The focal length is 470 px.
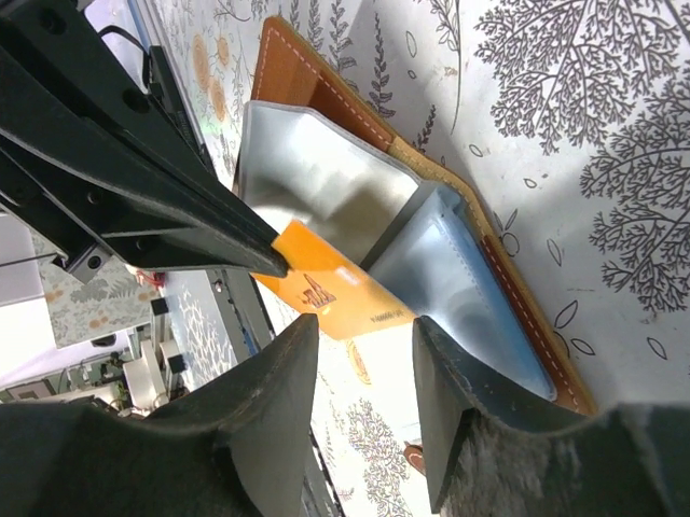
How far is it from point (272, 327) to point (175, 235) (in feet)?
0.541

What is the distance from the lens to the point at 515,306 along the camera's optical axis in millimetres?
131

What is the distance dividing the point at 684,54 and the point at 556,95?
0.028m

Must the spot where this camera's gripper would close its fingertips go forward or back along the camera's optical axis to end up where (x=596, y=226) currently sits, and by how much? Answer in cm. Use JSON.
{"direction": "back", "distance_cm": 4.0}

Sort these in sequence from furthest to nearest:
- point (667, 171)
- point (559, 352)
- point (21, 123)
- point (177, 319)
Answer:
1. point (177, 319)
2. point (21, 123)
3. point (559, 352)
4. point (667, 171)

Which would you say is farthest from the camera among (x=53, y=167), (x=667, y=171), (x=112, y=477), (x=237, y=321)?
(x=237, y=321)

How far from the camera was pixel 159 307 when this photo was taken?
32.46 inches

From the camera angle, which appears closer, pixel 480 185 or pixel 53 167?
pixel 480 185

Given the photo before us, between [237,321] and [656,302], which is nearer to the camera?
[656,302]

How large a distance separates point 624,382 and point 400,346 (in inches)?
3.87

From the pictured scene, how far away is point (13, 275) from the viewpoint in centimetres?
202.2

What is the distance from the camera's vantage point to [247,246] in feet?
0.573

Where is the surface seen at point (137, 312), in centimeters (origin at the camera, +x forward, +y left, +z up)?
(212.6, 92.8, -24.4)

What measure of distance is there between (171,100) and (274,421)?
409mm

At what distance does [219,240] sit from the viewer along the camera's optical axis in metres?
0.184

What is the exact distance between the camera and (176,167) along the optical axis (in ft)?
0.566

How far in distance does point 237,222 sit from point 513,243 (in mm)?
99

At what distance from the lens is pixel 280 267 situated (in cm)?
17.9

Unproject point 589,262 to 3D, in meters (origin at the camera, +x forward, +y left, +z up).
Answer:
(0.113, -0.061, -0.001)

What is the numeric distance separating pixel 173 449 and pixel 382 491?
0.231 m

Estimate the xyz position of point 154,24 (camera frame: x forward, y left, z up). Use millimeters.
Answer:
(445, 178, 220)

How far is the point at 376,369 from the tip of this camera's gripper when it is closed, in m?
0.080

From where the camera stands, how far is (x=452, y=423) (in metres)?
0.076

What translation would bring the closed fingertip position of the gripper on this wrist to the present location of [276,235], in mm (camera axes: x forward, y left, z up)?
(27, 32, 29)

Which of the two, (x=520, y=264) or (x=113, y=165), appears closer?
(x=520, y=264)

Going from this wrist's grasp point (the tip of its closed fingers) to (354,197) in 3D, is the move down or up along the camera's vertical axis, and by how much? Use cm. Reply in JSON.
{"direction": "up", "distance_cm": 4.3}

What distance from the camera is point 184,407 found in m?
0.074
